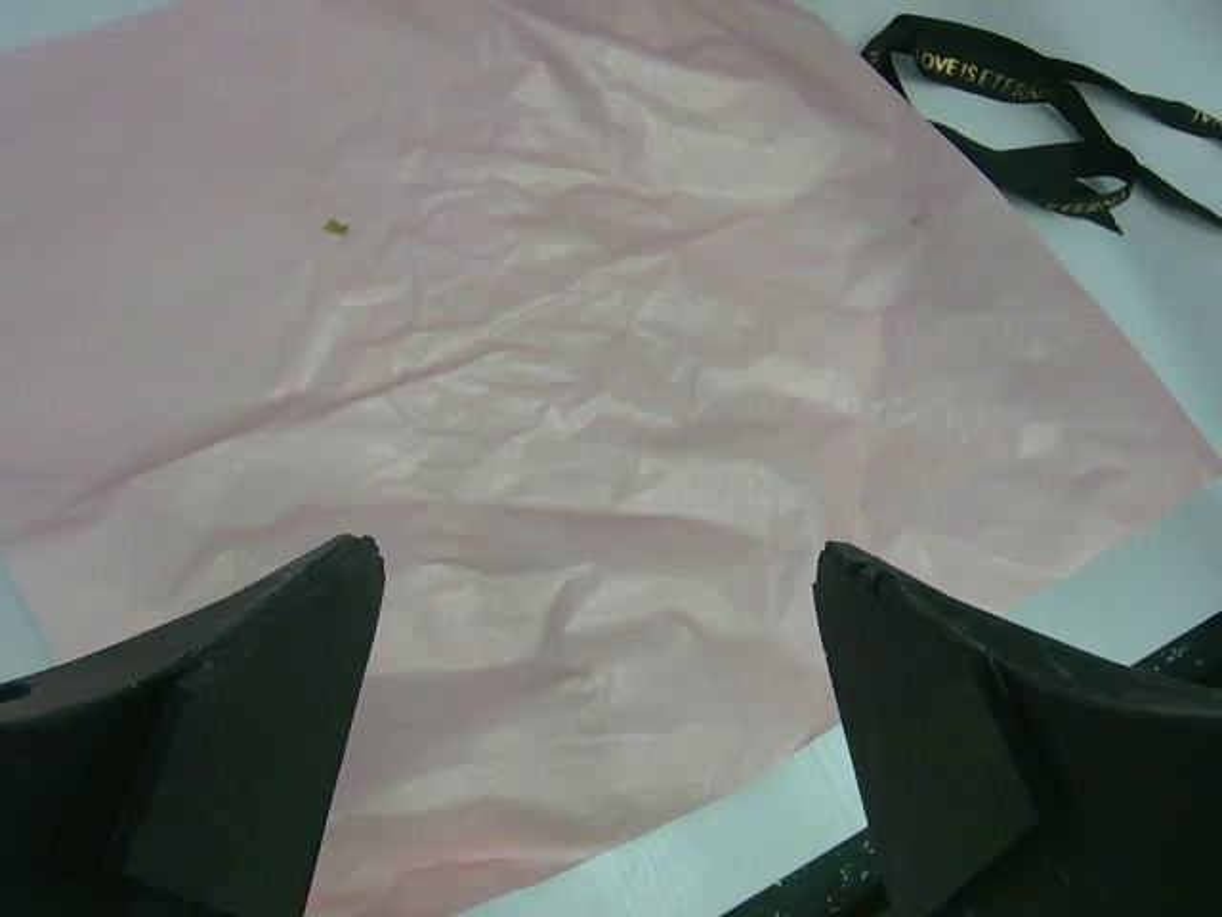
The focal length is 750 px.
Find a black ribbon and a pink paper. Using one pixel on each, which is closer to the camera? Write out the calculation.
Black ribbon: pixel (969, 58), depth ≈ 50.9 cm
Pink paper: pixel (669, 314), depth ≈ 42.6 cm
Depths: 42.6 < 50.9
Closer to the camera: pink paper
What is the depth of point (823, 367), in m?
0.43
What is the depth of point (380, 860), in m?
0.32
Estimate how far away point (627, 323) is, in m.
0.42
